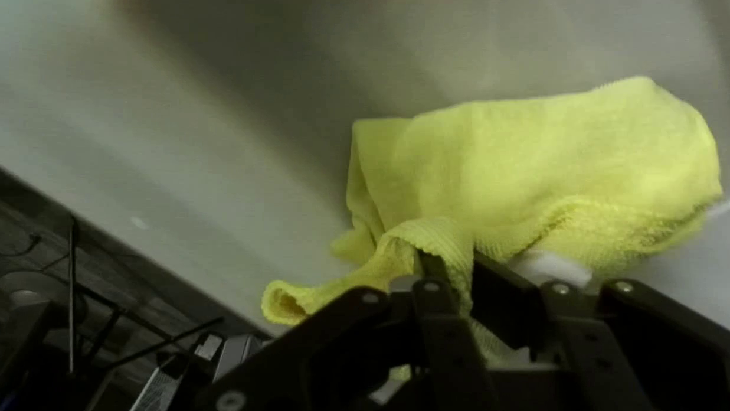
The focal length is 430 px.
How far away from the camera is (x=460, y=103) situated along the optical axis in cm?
22.6

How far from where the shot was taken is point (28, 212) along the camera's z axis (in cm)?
153.7

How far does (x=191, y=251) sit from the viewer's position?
177 millimetres

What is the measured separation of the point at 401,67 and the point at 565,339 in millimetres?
158

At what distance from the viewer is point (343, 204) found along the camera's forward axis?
10.00 inches

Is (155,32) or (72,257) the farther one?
(72,257)

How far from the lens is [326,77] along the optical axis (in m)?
0.22

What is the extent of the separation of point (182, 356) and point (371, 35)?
6.663ft

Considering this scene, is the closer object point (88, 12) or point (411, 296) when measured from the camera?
point (411, 296)

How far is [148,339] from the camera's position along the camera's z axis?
1.92 meters

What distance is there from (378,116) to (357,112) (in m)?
0.01

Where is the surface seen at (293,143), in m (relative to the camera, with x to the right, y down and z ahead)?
(-0.039, -0.034, 0.236)

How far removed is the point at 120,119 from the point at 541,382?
0.595 feet

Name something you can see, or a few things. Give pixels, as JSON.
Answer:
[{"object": "yellow cloth", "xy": [539, 160]}]

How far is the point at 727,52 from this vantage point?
20.6 cm

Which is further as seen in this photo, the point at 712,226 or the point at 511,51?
the point at 712,226

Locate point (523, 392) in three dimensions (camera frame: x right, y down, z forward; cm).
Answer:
(3.2, 3.8, 8.7)

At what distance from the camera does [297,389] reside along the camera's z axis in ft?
0.29
